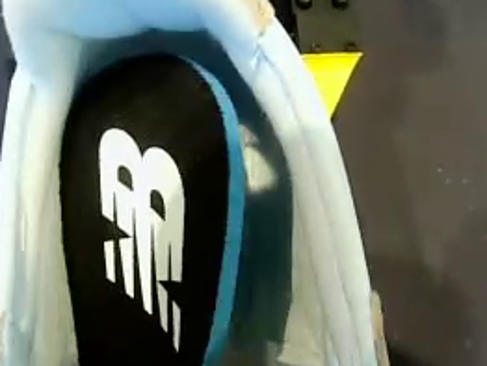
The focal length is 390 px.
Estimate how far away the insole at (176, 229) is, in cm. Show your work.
Actual size: about 4.9 cm
Opposite edges: (64, 236), (240, 226)
Apparent size = sqrt((240 - 64)^2 + (236 - 226)^2) = 176 px
Depth = focal length * actual size / apparent size = 390 * 4.9 / 176 = 10.9 cm
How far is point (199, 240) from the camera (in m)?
0.103
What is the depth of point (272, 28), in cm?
7.2
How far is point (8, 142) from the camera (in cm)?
8.8
